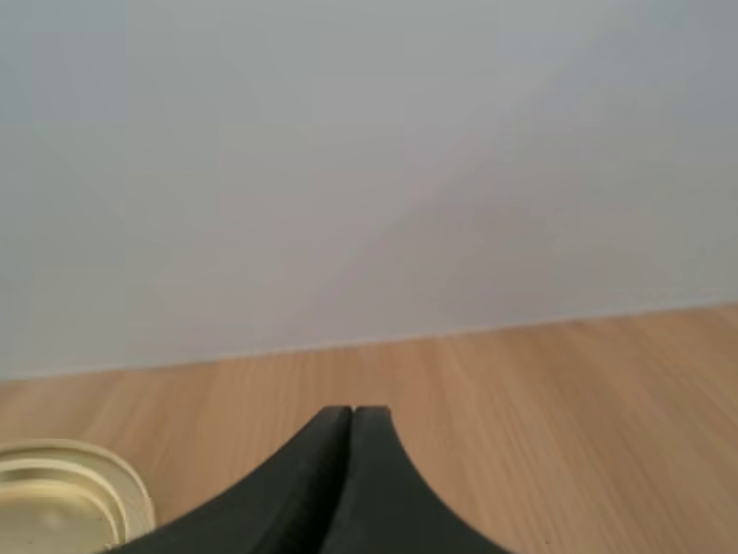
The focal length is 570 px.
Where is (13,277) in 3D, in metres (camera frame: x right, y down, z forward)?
(-0.295, 0.001, 0.494)

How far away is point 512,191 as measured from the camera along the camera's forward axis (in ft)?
1.549

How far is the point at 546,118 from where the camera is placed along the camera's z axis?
1.469 feet

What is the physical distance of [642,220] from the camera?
19.10 inches

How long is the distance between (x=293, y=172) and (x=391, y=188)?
8.0cm

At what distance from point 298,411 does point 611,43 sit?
0.372m

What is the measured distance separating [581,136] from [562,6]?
10.0 centimetres

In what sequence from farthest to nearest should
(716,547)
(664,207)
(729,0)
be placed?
(664,207), (729,0), (716,547)

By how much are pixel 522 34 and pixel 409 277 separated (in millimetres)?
217

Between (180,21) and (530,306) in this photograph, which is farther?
(530,306)

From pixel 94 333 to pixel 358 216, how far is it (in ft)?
0.837

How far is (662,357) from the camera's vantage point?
1.459 ft

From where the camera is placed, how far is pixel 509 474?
346 mm

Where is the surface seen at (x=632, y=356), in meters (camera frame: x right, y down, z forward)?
(0.218, 0.066, 0.452)

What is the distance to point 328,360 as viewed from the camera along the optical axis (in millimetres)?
500

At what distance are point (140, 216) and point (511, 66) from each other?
1.042 ft

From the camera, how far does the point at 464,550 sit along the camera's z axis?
61 millimetres

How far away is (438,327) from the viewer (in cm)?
52.2

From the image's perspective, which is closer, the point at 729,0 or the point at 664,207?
the point at 729,0

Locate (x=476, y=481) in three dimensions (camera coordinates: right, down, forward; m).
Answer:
(0.066, 0.127, 0.344)

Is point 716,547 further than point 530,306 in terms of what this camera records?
No

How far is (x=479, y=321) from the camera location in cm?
52.1

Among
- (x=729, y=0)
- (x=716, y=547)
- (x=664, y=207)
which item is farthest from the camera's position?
(x=664, y=207)
